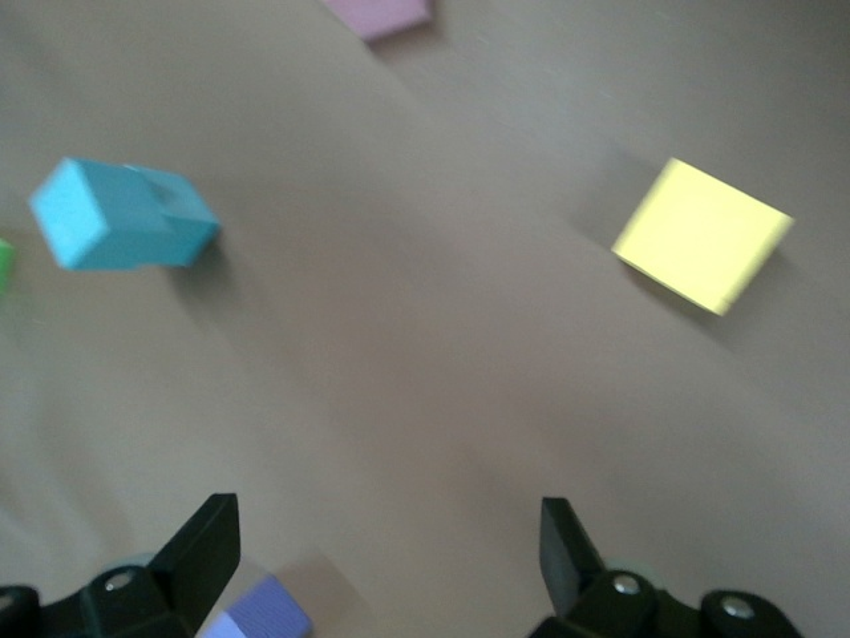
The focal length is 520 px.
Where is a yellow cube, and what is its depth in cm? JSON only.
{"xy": [703, 235], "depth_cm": 27.5}
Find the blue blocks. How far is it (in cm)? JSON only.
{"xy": [118, 215], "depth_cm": 39.6}
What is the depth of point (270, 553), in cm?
47.8
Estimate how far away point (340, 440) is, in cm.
44.0
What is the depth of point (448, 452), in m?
0.404
